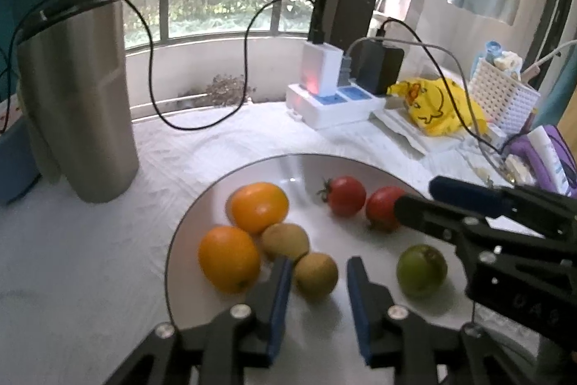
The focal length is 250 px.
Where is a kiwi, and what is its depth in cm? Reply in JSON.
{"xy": [316, 277], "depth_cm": 12.3}
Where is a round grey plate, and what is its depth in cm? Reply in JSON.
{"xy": [318, 381], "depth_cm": 10.5}
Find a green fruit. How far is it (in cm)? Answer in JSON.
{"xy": [421, 270], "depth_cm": 13.4}
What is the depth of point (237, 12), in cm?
133.3
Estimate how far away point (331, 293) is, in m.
0.143
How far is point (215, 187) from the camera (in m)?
0.154
